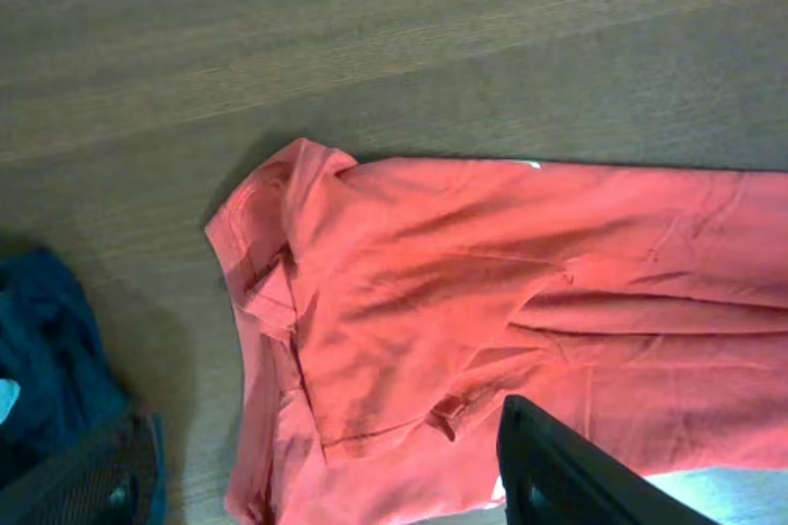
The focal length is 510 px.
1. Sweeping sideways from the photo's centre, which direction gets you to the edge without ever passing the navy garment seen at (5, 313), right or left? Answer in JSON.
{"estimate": "right"}
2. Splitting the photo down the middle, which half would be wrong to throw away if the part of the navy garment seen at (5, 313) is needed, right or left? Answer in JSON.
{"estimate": "left"}
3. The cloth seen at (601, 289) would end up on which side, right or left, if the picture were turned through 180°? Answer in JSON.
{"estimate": "left"}
